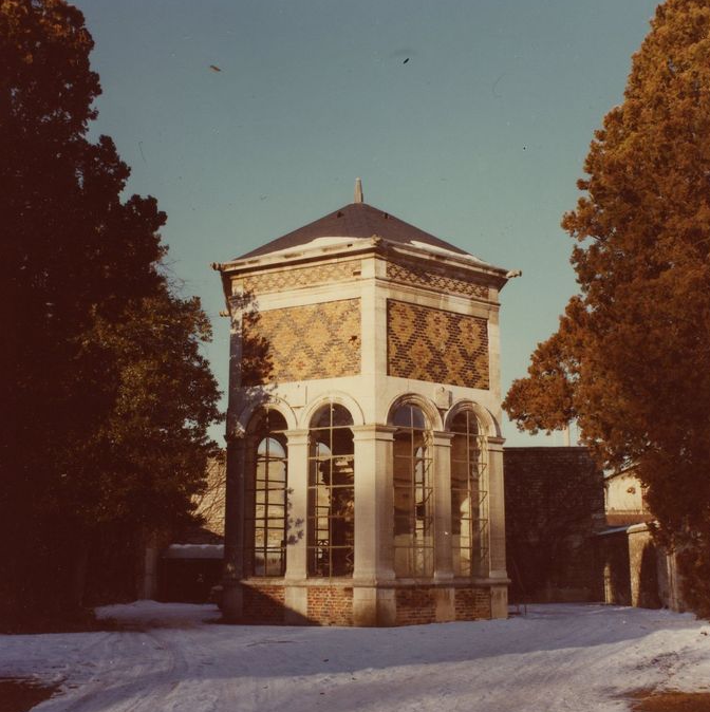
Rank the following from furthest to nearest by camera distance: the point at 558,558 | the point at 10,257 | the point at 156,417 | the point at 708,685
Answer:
1. the point at 558,558
2. the point at 156,417
3. the point at 10,257
4. the point at 708,685

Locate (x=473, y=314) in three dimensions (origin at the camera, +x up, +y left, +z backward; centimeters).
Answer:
(100, -285, -2177)

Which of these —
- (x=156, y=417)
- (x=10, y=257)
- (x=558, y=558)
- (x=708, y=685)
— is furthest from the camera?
(x=558, y=558)

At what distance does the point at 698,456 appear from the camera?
10545mm

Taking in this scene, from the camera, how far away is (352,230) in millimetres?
22014

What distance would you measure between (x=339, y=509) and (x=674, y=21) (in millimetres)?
14466

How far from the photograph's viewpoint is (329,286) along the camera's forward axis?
20739mm

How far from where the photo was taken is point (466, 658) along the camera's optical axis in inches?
489

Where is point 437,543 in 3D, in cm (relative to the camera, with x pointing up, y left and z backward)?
(-412, -182, -1991)

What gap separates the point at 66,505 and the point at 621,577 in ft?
58.8

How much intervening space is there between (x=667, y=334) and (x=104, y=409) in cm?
765

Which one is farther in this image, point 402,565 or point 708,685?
point 402,565

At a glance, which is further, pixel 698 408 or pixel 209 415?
pixel 209 415

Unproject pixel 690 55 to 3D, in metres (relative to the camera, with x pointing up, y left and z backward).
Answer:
(4.44, -4.96, -13.46)

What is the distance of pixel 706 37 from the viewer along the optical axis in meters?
13.4

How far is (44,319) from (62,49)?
4190mm

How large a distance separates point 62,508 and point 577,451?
1937 cm

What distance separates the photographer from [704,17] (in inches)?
529

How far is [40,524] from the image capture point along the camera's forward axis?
62.8ft

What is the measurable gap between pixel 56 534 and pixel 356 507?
261 inches

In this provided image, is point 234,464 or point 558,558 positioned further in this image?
point 558,558

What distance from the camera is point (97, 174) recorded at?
13151 millimetres

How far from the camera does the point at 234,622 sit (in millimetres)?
20116
